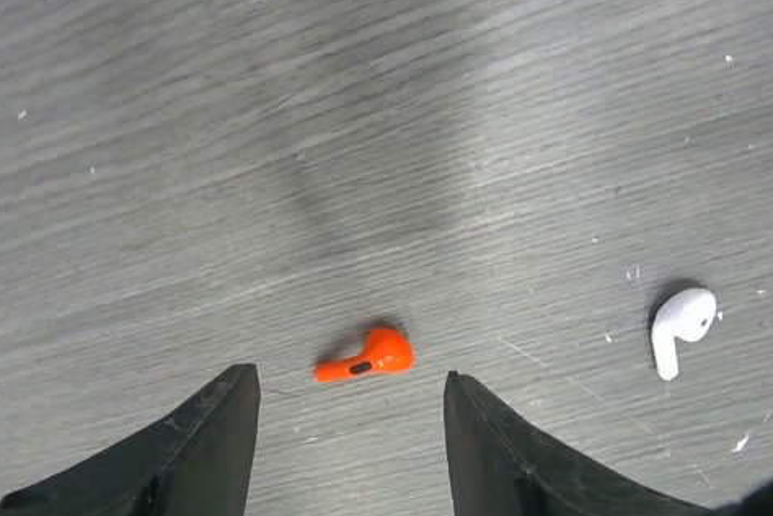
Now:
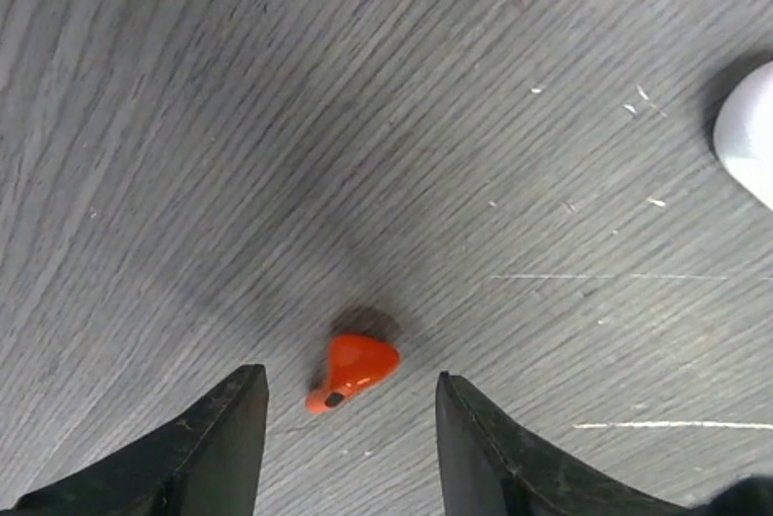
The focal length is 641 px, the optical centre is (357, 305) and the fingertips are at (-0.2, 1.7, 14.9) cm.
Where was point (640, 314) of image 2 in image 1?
[555, 407]
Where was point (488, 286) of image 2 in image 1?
[490, 343]
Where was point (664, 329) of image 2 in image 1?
[562, 425]
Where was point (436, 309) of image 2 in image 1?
[451, 342]
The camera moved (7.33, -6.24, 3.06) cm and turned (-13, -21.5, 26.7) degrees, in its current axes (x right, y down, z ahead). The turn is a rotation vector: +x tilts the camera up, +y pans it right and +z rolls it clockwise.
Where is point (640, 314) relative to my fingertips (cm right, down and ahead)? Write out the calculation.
Same point in image 1: (555, 407)
Lens distortion: small
With the camera's turn undone = (555, 407) rotated by (13, 21.5, -26.7) degrees = (860, 82)
Disparity in y = 82 - 314 = -232 px
Pixels from centre = 82 - 305 = -223 px
Depth = (focal length * move down - pixels from centre * move ahead) / disparity = (641 * (-6.24) - (-223) * 3.06) / (-232) = (-3999.84 - (-682.38)) / (-232) = -3317.46 / (-232) = 14.3 cm
Right of the camera = (x - centre x) * depth / focal length = (640 - 357) * 14.3 / 641 = 6.3 cm
Down from the camera = (y - centre y) * depth / focal length = (314 - 305) * 14.3 / 641 = 0.2 cm
Offset = (right, down, depth) - fingertips = (6.3, 0.2, 14.3) - (-0.2, 1.7, 14.9) = (6.5, -1.5, -0.6) cm
Between the fingers? no
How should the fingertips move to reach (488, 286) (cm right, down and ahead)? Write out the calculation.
Same point in image 1: (490, 343)
Lens distortion: small
With the camera's turn undone = (490, 343) rotated by (13, 21.5, -26.7) degrees = (742, 53)
Disparity in x = 742 - 488 = 254 px
Pixels from centre = 742 - 357 = 385 px
Depth = (focal length * move right - pixels from centre * move ahead) / disparity = (641 * 7.33 - 385 * 3.06) / 254 = (4698.53 - 1178.1) / 254 = 3520.43 / 254 = 13.9 cm
Right of the camera = (x - centre x) * depth / focal length = (488 - 357) * 13.9 / 641 = 2.8 cm
Down from the camera = (y - centre y) * depth / focal length = (286 - 305) * 13.9 / 641 = -0.4 cm
Offset = (right, down, depth) - fingertips = (2.8, -0.4, 13.9) - (-0.2, 1.7, 14.9) = (3.0, -2.1, -1.0) cm
Between the fingers? no
